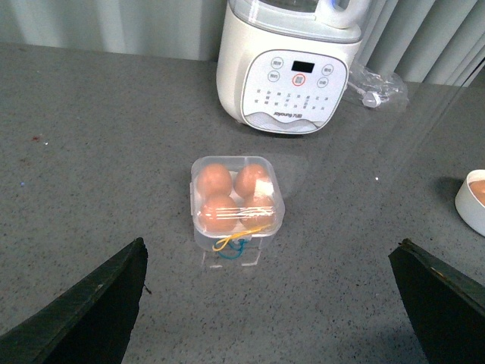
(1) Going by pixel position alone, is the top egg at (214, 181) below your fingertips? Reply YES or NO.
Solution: NO.
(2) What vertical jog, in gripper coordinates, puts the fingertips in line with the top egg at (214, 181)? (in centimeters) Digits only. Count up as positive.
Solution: -9.7
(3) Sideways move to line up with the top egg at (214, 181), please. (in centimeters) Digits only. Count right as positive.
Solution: -3.9
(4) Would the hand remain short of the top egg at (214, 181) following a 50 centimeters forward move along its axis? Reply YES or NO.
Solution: NO.
